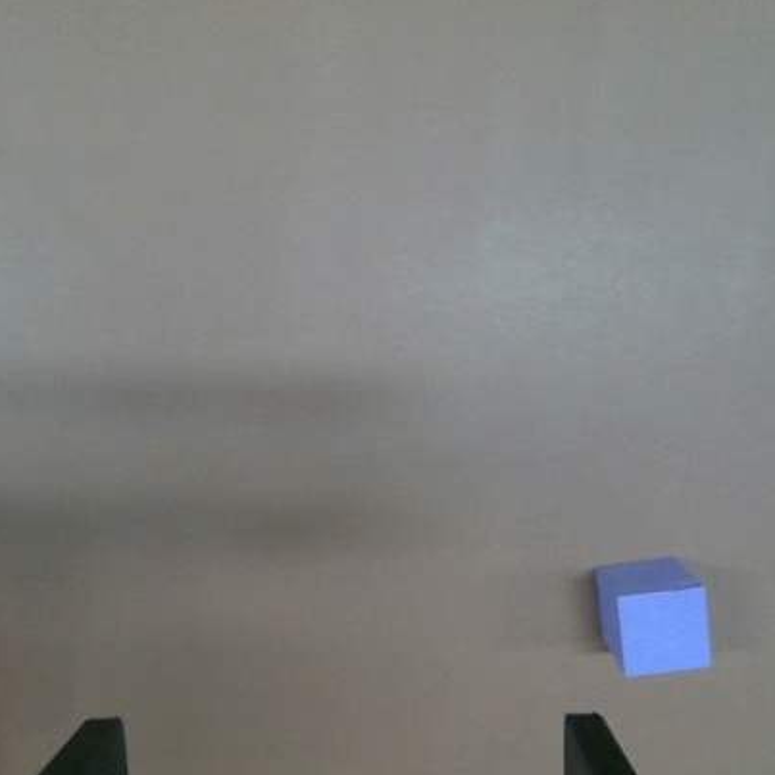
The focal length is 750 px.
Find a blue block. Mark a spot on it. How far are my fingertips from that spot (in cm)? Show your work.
Where the fingertips would meet: pixel (347, 725), depth ≈ 16.4 cm
Blue block: pixel (650, 600), depth ≈ 49.5 cm
Forward = object depth - fingertip depth = 49.5 - 16.4 = 33.1 cm
Right of the fingertips ≈ 18.0 cm
Down from the fingertips ≈ 3.8 cm
Total distance = sqrt(forward^2 + right^2 + down^2) = sqrt(33.1^2 + 18.0^2 + 3.8^2) = 37.9 cm
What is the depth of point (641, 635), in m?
0.499
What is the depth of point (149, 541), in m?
0.563
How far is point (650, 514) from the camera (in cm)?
54.8
